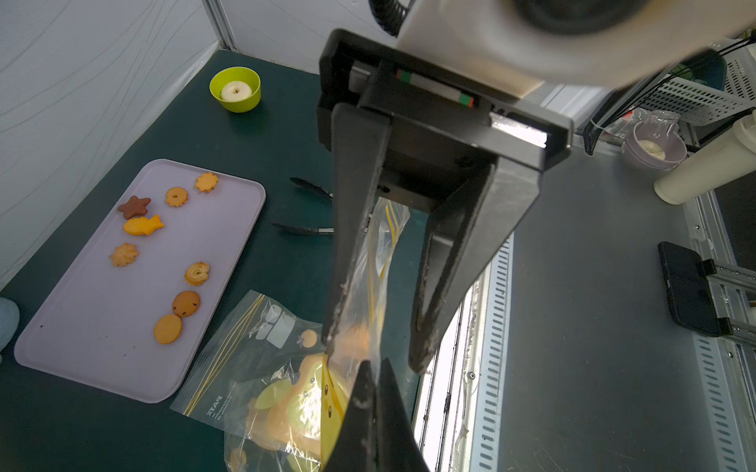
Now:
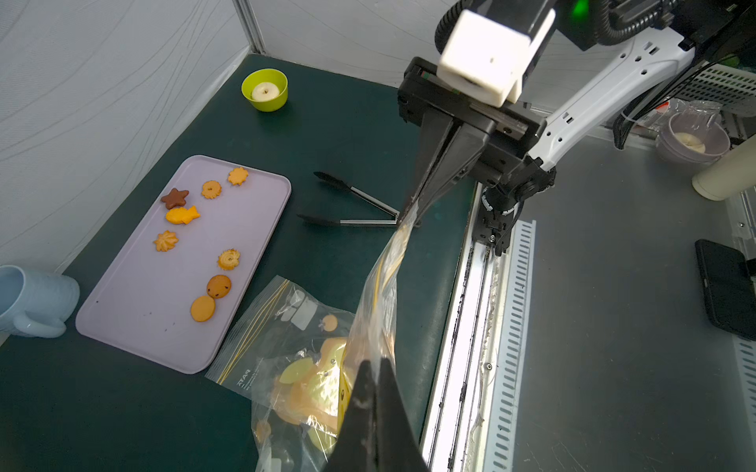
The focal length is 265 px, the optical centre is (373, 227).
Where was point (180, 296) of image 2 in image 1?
[141, 316]
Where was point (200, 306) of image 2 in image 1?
[164, 326]
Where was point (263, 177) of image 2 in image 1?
[235, 183]
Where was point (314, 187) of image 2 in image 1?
[291, 193]
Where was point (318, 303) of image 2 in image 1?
[296, 318]
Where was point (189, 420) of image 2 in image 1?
[153, 455]
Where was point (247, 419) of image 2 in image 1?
[219, 452]
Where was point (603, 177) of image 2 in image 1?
[575, 182]
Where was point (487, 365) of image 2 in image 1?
[470, 374]
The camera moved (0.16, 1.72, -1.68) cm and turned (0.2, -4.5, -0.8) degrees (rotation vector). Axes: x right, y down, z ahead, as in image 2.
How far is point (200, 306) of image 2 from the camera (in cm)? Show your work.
Same point in image 1: (164, 326)
Lens distortion: small
Without the rotation = (164, 326) rotated by (-0.2, 4.5, 0.8) degrees = (194, 319)
Disparity in y = 319 - 306 = 13 px
Pixels from centre = 319 - 227 = 92 px
Depth = (focal length * move down - pixels from centre * move ahead) / disparity = (265 * 1.72 - 92 * (-1.68)) / 13 = (455.8 - (-154.56)) / 13 = 610.36 / 13 = 47.0 cm
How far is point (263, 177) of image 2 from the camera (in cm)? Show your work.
Same point in image 1: (235, 183)
Lens distortion: small
Without the rotation = (235, 183) rotated by (-0.2, 4.5, 0.8) degrees = (261, 184)
Disparity in y = 184 - 177 = 7 px, too small to triangulate
Depth by eye: about 59.6 cm
